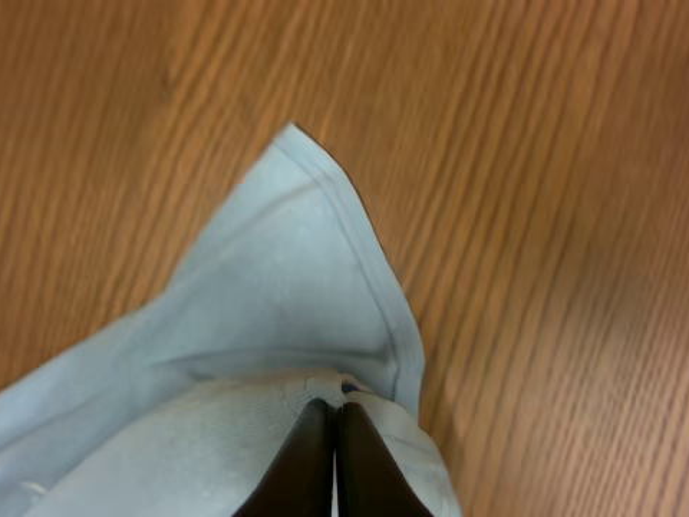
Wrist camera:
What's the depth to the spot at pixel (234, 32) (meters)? 0.264 m
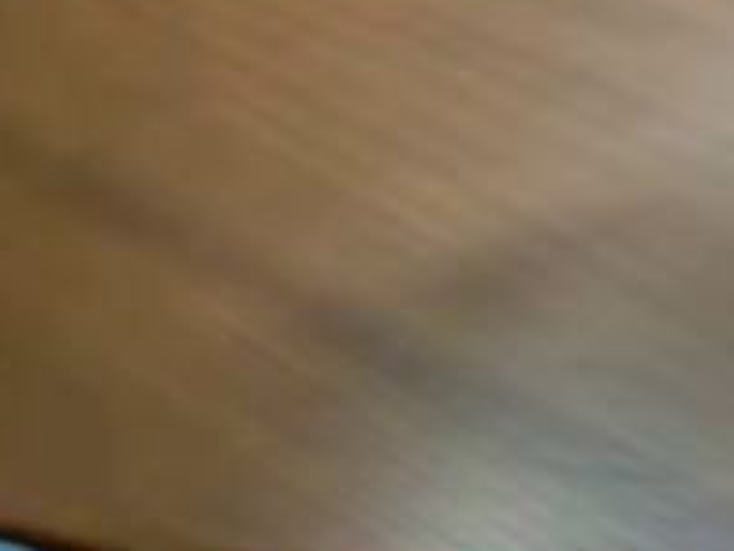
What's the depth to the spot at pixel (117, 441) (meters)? 0.228 m
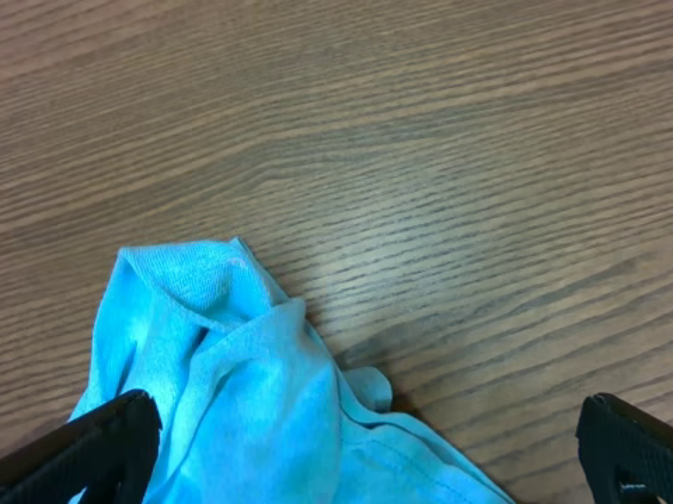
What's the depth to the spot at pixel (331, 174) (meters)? 0.220 m
